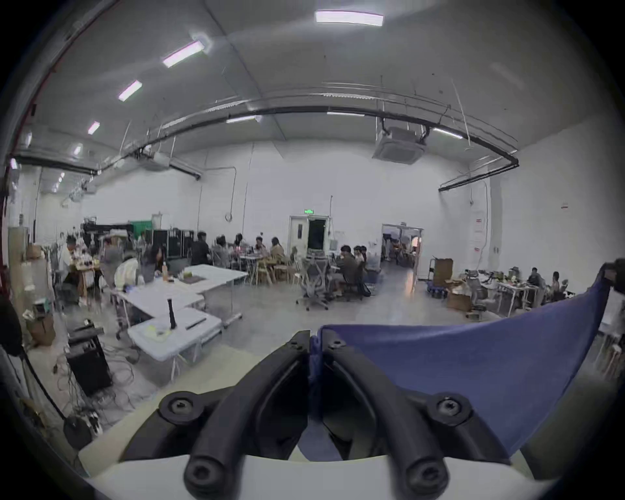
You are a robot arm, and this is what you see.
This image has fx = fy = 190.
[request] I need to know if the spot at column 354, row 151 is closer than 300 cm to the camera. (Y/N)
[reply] N
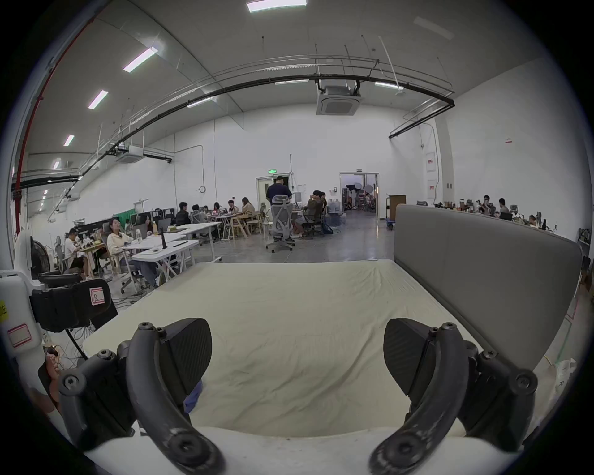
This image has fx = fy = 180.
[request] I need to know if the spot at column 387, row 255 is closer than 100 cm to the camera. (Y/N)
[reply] N
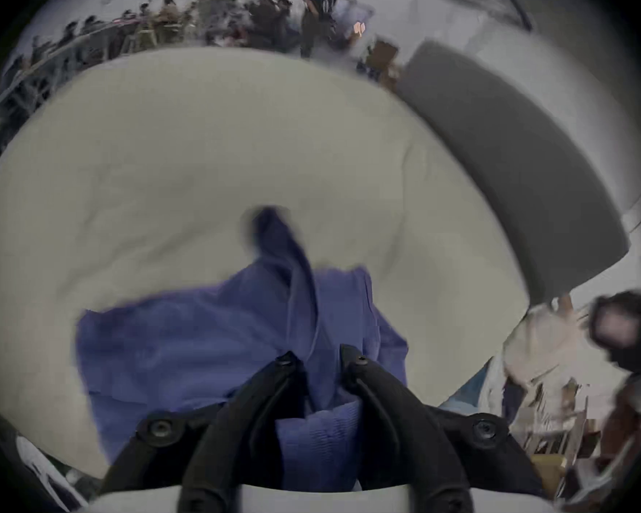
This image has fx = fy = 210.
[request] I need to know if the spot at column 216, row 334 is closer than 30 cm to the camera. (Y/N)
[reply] Y
